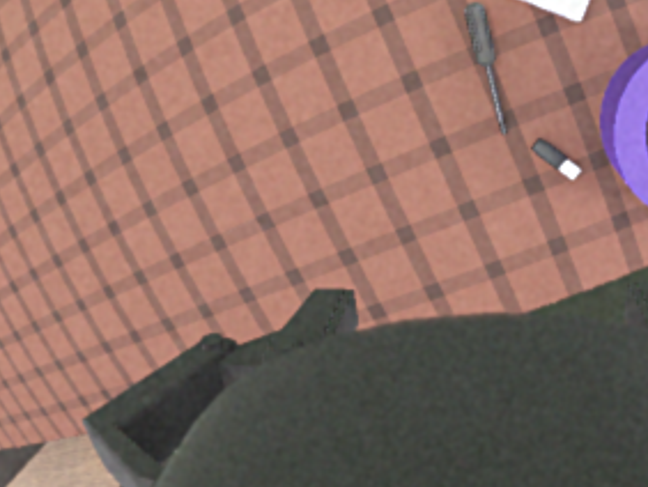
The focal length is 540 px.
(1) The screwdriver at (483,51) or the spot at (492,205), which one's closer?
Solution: The screwdriver at (483,51)
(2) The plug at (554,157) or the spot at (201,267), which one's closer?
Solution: The plug at (554,157)
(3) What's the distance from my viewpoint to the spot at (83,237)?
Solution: 49.1 centimeters
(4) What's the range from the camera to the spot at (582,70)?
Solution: 31.0 centimeters
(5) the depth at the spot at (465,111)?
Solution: 34.5 centimeters
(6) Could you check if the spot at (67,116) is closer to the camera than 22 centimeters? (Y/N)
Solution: N
